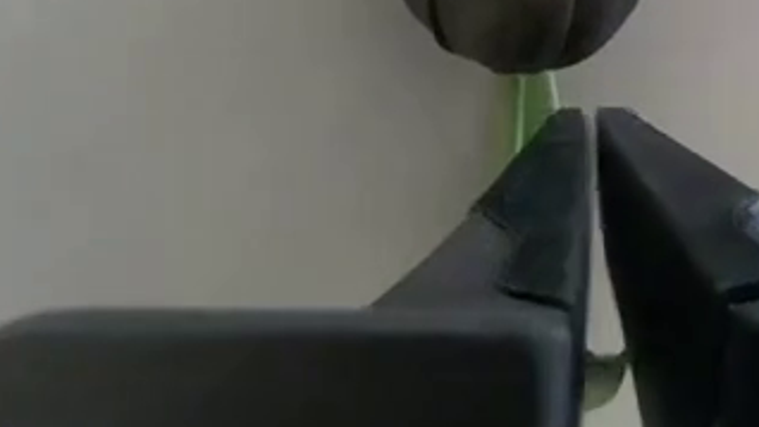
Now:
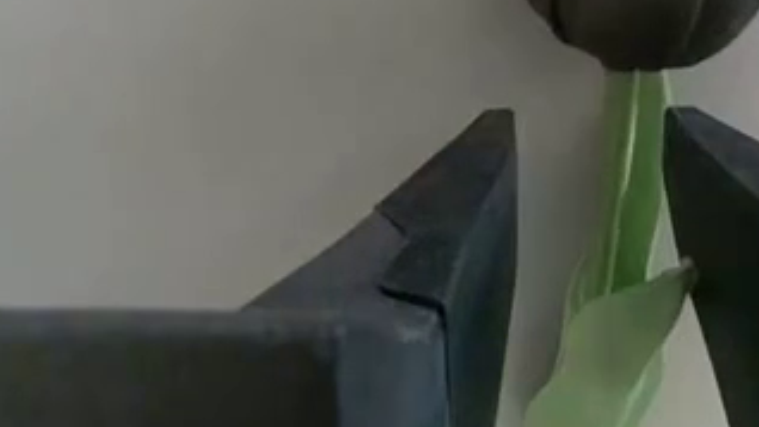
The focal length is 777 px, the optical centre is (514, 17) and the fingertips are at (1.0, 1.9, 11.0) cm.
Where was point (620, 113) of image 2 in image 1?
[509, 113]
